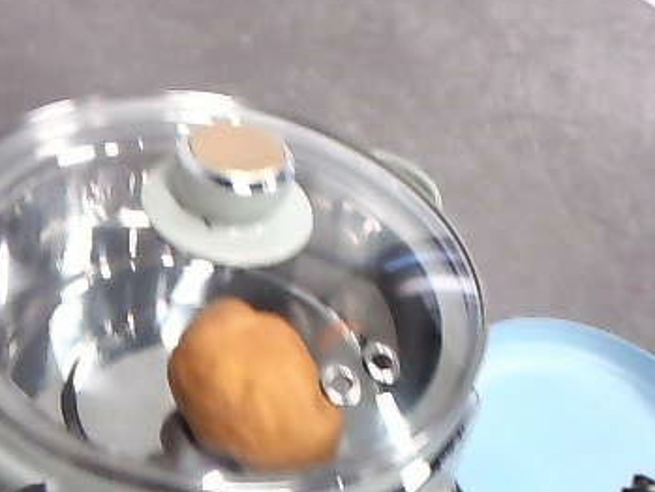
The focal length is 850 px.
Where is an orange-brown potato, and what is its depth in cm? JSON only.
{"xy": [243, 372], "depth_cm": 38.4}
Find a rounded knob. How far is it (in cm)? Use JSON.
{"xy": [235, 183], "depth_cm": 32.1}
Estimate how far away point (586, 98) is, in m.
0.86
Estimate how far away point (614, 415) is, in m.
0.55
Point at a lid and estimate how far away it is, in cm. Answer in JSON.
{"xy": [81, 239], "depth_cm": 42.8}
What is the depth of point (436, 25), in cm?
89.8
